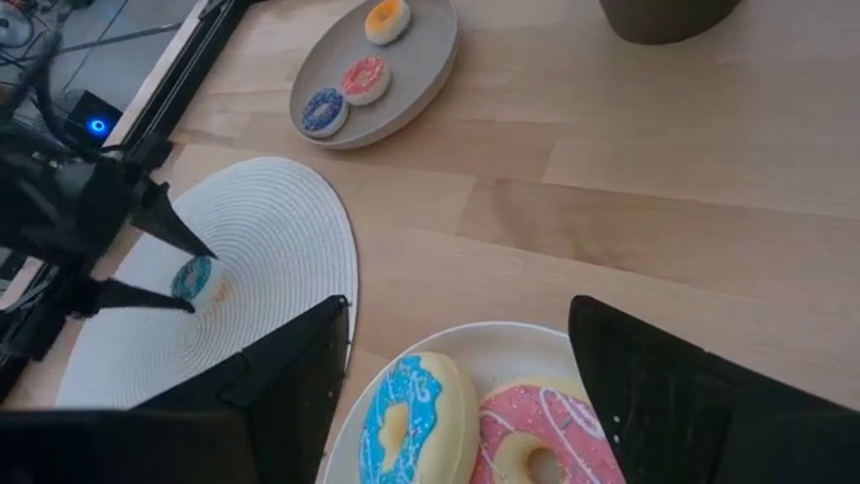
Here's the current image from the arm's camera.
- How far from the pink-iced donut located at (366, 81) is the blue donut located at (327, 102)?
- roughly 46 mm
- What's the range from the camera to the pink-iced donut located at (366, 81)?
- roughly 393 mm
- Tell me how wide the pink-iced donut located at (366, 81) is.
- roughly 46 mm
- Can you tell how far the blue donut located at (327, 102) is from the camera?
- roughly 412 mm
